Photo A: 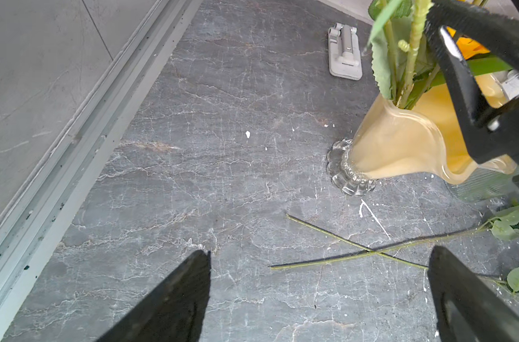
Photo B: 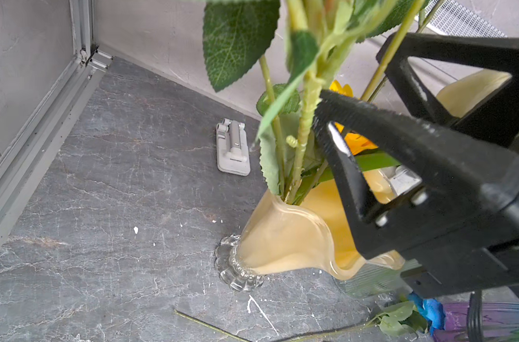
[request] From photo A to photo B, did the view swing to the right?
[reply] yes
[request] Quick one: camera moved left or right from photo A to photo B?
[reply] right
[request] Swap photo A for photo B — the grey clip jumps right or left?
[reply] left
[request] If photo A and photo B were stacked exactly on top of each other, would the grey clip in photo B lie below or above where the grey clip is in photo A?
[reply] below
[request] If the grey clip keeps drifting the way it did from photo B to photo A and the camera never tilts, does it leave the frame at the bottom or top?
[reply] top
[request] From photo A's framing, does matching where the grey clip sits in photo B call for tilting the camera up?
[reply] yes
